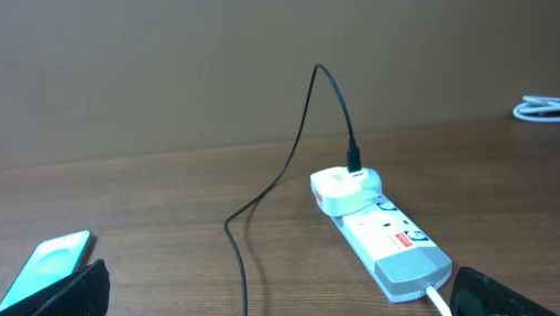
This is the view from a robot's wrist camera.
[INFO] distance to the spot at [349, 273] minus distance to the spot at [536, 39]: -197 millimetres
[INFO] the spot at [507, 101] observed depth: 581 millimetres
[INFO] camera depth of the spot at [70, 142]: 679 millimetres
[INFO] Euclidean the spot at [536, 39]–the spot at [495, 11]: 80 millimetres
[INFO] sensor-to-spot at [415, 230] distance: 341 millimetres
